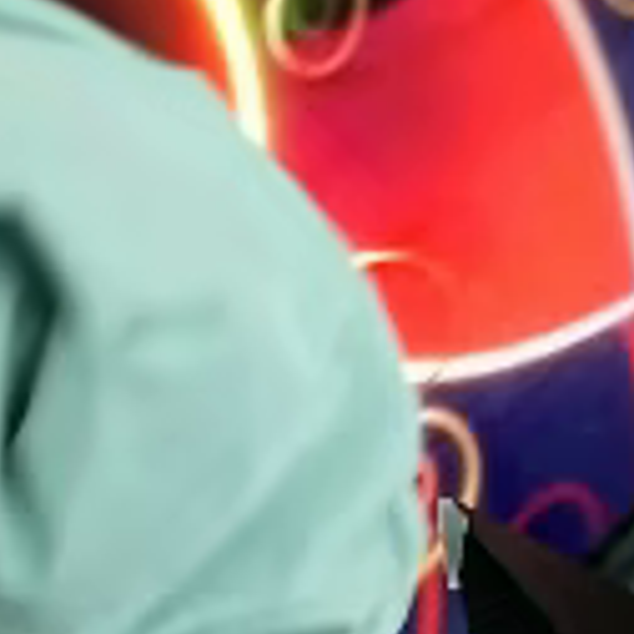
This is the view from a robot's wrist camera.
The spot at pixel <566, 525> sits 53.7 centimeters from the camera.
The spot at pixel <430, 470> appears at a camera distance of 48.8 centimeters.
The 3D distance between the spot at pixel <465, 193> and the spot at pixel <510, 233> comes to 2.8 centimeters.
